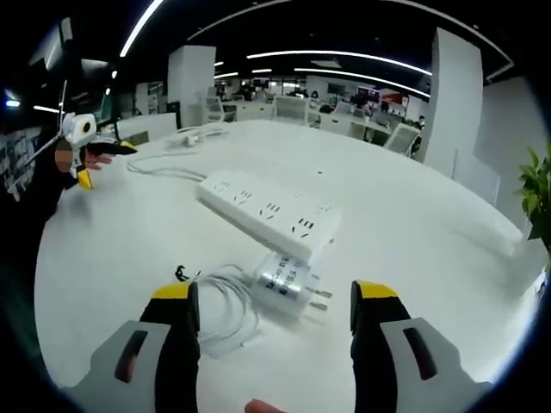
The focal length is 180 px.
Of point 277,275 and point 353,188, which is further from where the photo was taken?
point 353,188

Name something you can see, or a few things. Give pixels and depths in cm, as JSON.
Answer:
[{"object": "charger", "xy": [287, 285], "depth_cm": 12.4}, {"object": "power strip", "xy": [269, 212], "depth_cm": 21.3}]

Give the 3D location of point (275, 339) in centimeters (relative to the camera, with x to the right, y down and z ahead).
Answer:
(0.1, 10.9, 12.0)

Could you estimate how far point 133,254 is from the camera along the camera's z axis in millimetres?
171

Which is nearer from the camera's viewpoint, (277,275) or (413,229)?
(277,275)

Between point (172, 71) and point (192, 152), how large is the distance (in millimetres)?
5114

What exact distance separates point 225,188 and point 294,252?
0.137m

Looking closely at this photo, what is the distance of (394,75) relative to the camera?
10.006 feet

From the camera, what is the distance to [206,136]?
583 mm

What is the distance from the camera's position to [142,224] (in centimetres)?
21.7

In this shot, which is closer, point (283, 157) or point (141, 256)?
point (141, 256)

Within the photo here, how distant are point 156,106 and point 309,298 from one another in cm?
589.2

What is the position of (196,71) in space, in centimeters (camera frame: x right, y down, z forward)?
(-199.7, -343.7, 342.5)

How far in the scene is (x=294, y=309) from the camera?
125mm

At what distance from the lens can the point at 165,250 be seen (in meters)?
0.186

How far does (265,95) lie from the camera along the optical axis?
12.522 feet

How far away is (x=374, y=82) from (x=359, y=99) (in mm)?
796

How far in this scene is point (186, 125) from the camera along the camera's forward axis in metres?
3.928
